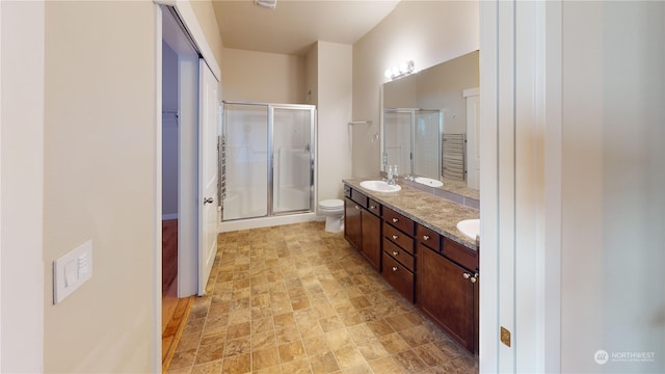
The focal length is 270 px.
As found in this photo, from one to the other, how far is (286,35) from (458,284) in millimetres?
4079

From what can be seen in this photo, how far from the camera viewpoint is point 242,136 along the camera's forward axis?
14.6 ft

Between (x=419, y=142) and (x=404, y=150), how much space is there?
0.30 m

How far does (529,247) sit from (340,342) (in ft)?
5.27

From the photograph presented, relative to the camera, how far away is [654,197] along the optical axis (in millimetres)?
676

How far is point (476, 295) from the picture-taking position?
4.87ft

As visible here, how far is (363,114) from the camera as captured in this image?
4156 mm

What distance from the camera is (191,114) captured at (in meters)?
2.27

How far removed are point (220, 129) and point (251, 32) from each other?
1.50 m

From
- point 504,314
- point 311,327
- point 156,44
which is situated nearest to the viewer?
point 504,314

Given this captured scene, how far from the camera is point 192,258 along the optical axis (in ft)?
7.61

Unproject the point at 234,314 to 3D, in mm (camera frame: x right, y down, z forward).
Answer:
(-764, 990, 2121)

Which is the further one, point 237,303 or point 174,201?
point 174,201

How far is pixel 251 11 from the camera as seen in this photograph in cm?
337

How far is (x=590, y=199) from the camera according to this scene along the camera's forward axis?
1.94 feet

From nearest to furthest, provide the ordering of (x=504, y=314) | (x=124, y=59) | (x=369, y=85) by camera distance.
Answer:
(x=504, y=314) < (x=124, y=59) < (x=369, y=85)

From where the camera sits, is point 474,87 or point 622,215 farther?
point 474,87

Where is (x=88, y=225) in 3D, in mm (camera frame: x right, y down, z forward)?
(-741, 119, 830)

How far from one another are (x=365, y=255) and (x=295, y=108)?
2.78 meters

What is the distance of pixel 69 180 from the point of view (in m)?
0.74

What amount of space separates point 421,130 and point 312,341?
230cm

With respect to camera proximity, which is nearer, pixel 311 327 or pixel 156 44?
pixel 156 44

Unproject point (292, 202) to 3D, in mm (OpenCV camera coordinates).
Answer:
(-699, 263, 4766)
